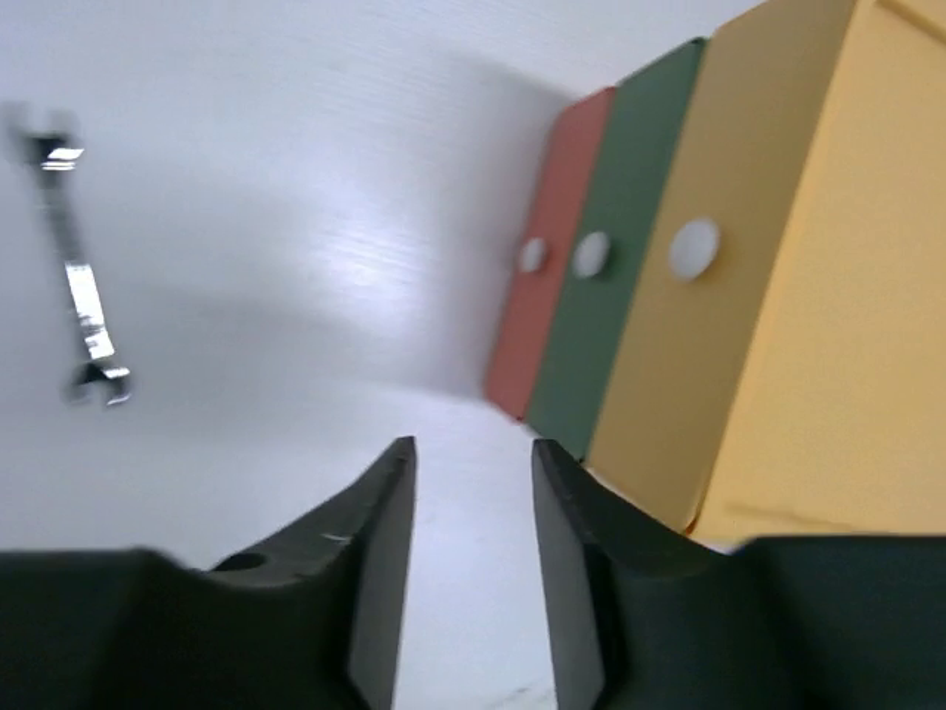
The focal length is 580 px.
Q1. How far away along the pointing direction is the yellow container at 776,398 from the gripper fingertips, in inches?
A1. 1.2 in from the fingertips.

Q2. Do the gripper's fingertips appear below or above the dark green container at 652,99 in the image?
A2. In the image, the gripper's fingertips are below the dark green container at 652,99.

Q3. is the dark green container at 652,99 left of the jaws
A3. no

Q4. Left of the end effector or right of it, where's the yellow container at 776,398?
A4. Right, that's it.

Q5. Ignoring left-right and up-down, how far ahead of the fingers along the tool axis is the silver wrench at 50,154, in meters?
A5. Roughly 0.191 m.

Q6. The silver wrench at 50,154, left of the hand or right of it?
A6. Left, no doubt.

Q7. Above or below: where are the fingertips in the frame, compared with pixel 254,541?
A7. The fingertips appear above pixel 254,541 in the frame.

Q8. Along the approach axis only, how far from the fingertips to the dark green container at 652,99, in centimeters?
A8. The dark green container at 652,99: 17.3 cm.

